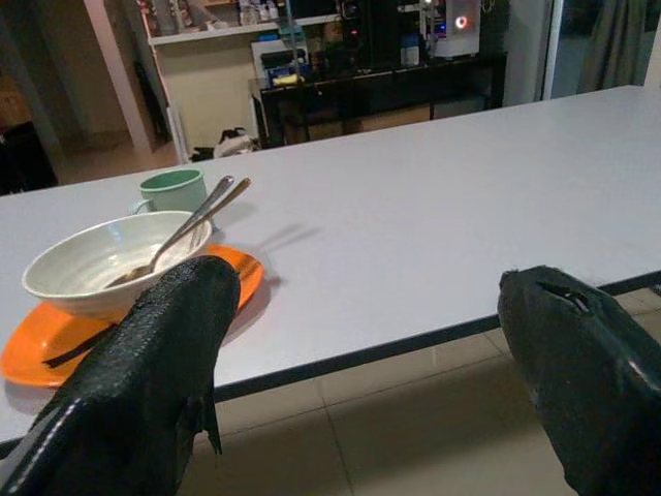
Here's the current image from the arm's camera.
1. closest to cam between the surface at <223, 318> and the surface at <497, 227>? Reply in plain English.
The surface at <223, 318>, by the look of it.
2. Find the depth of the surface at <279, 255>. Reply in plain English.
460 mm.
3. Does the surface at <206, 244> or the surface at <548, 291> sit farther from the camera? Reply in plain English.
That would be the surface at <206, 244>.
4. Give me the depth of the surface at <180, 307>. Reply in plain English.
Looks like 72 mm.
